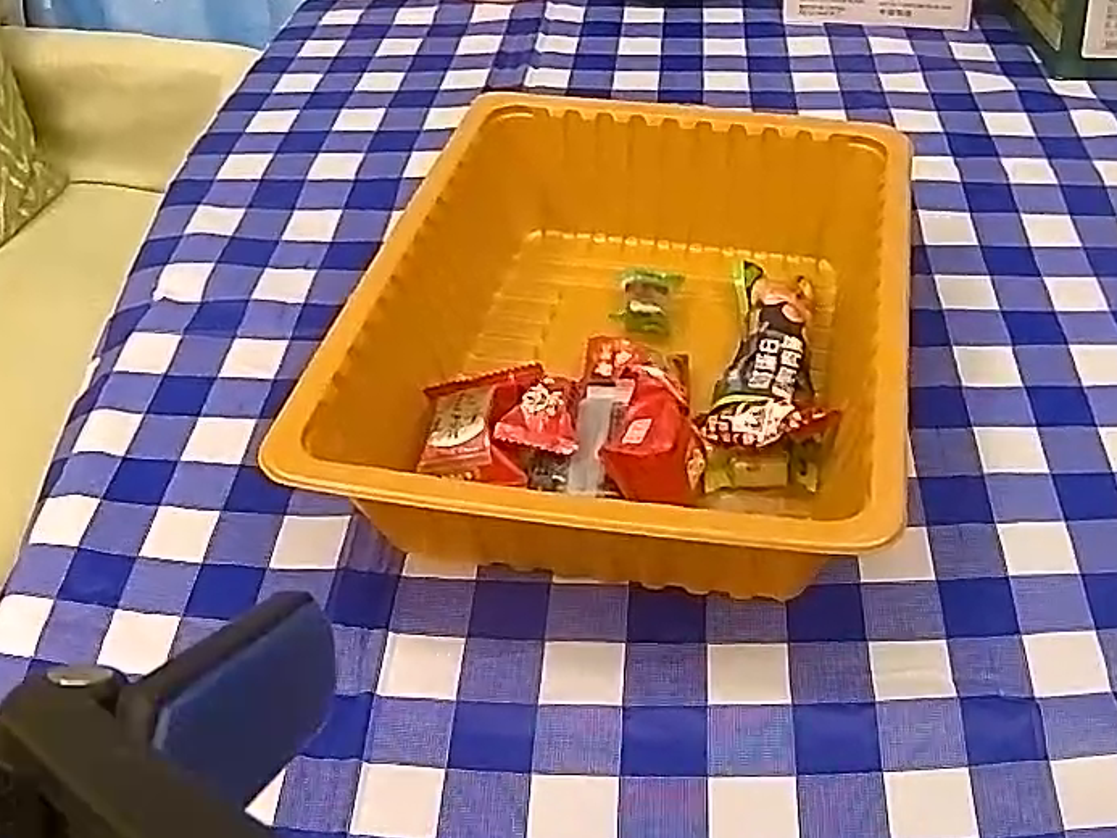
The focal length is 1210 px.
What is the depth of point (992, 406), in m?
0.514
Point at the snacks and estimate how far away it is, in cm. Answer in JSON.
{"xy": [634, 413], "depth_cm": 45.6}
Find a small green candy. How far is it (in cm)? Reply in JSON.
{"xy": [650, 300], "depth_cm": 55.4}
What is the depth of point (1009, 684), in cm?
39.8
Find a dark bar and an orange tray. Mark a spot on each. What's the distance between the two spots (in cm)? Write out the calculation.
Dark bar: pixel (771, 373), depth ≈ 49.9 cm
Orange tray: pixel (376, 340), depth ≈ 45.4 cm
Offset across the image ≈ 15.5 cm
Depth offset = 49.9 − 45.4 = 4.5 cm
Distance = √(offset across the image² + depth offset²) = √(15.5² + 4.5²) = 16.1 cm
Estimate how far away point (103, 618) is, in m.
0.401
